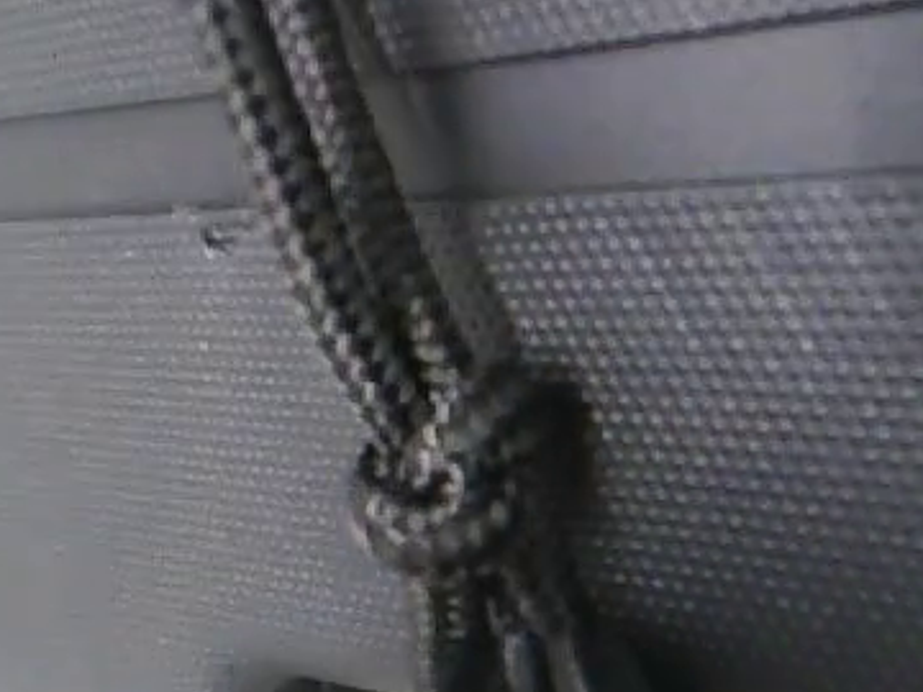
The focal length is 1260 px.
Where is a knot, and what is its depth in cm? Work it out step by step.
Position in the image: (442, 506)
Edges: (428, 423), (506, 552)
Size in the image = √((506 - 428)² + (552 - 423)²) = 151 px
Real size ≈ 1.4 cm
Distance from the camera = focal length × real size / size in the image = 1260 × 1.4 / 151 = 11.7 cm
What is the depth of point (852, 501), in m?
0.099
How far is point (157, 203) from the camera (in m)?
0.135
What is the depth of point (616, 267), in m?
0.105
